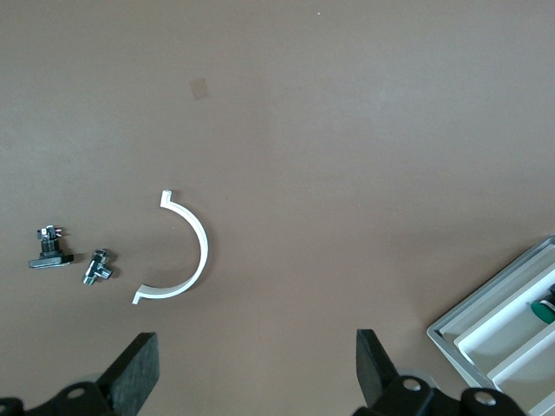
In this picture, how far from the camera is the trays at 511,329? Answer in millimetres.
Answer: about 507 millimeters
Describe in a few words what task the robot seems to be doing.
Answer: possibly sorting parts into a tray
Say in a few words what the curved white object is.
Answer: a C-shaped plastic-looking piece
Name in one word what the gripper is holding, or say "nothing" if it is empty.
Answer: nothing
